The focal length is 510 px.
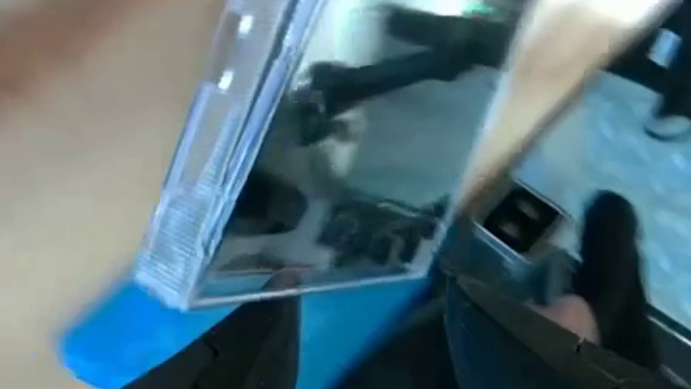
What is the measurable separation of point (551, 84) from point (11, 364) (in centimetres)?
32.9

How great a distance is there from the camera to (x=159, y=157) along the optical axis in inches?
5.45

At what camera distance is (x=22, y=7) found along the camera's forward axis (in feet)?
0.32

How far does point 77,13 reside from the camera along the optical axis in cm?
10.4

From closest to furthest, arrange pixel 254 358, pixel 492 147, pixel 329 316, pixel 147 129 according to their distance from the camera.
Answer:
pixel 254 358 < pixel 147 129 < pixel 329 316 < pixel 492 147

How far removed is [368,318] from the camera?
0.27 metres

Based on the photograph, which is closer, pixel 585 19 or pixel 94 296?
pixel 94 296

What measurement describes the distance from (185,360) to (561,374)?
0.05m

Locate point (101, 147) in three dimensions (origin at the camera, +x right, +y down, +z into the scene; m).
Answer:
(-0.060, -0.012, 0.124)

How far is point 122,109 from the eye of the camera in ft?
0.40

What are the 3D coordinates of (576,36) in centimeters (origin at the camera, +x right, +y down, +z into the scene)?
(14.7, -10.0, 32.5)

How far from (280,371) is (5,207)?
0.264ft

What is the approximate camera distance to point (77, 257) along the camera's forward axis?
0.14 metres

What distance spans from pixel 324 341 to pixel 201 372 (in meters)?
0.19

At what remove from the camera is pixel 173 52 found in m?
0.12

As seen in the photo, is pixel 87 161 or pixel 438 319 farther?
pixel 438 319

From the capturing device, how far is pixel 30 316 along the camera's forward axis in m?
0.13
